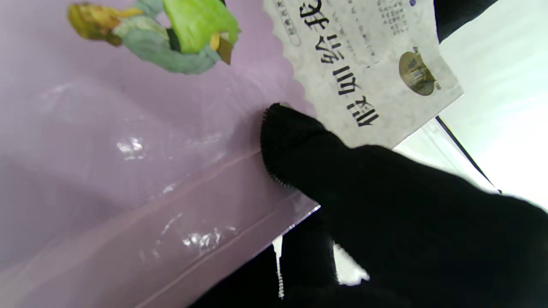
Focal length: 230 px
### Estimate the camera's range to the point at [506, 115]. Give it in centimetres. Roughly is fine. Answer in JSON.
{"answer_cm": 96}

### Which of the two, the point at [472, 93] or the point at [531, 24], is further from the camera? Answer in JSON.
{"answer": "point at [472, 93]"}

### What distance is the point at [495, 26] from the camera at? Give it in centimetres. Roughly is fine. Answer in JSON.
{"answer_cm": 88}

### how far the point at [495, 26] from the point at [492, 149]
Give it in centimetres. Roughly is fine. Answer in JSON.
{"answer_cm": 50}

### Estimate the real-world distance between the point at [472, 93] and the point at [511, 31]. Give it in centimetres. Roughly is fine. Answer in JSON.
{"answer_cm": 25}

